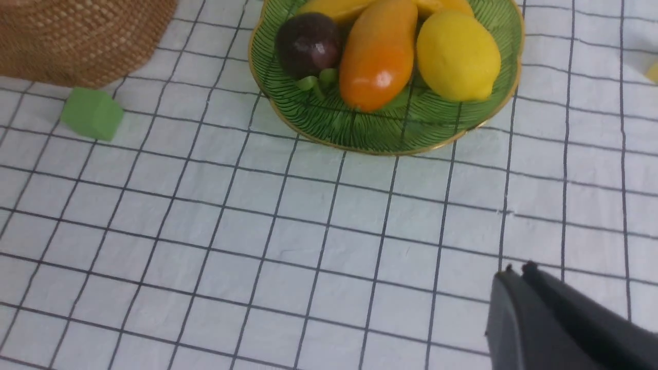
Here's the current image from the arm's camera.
Query: Determine the distance from the spot at (259, 291) to the spot at (217, 155). I need it in inches.
Result: 5.4 inches
Query: The spot at (358, 181) from the plate @ (391, 146), distance in inches?
Result: 1.7 inches
Query: Depth-wise, the spot at (199, 146) or the spot at (259, 291): which comes first?
Result: the spot at (259, 291)
Query: i need the depth for the plate @ (391, 146)
I need it in inches.
Result: 16.6 inches
Query: So how far is the spot at (199, 146) from the spot at (193, 252) in inches?
Result: 4.1 inches
